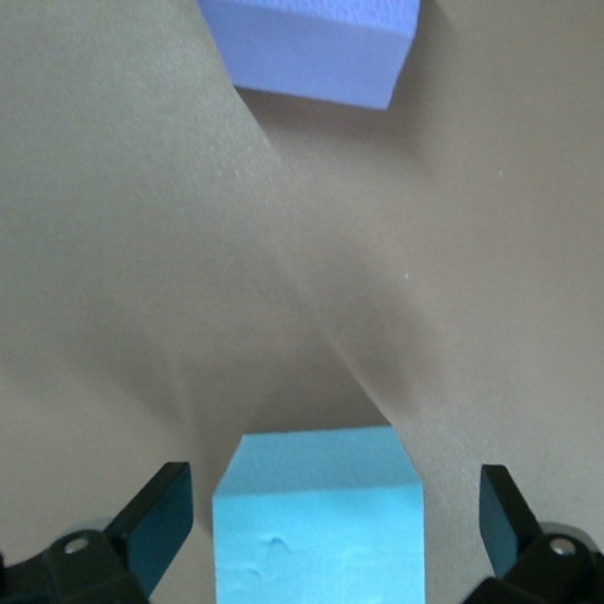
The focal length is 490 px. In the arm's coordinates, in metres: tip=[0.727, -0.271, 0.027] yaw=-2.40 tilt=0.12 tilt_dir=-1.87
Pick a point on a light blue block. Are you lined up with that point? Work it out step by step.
Light blue block: pixel (318, 516)
Where the gripper would land: (335, 492)
Error right in the image ≈ -0.006 m
Error up in the image ≈ 0.004 m
Image right, in the arm's axes = (cos(yaw), sin(yaw)) = (cos(-2.40), sin(-2.40)) = (-0.737, -0.675)
Image up, in the arm's axes = (-sin(yaw), cos(yaw)) = (0.675, -0.737)
Move = error right × image right + error up × image up = -0.006 × (-0.737, -0.675) + 0.004 × (0.675, -0.737) = (0.007, 0.001) m
New position = tip + move = (0.727, -0.271) + (0.007, 0.001) = (0.734, -0.270) m
Length of the move = √(0.007² + 0.001²) = 0.007 m
Lined up (within 0.02 m)? 0.007 < 0.02, so yes
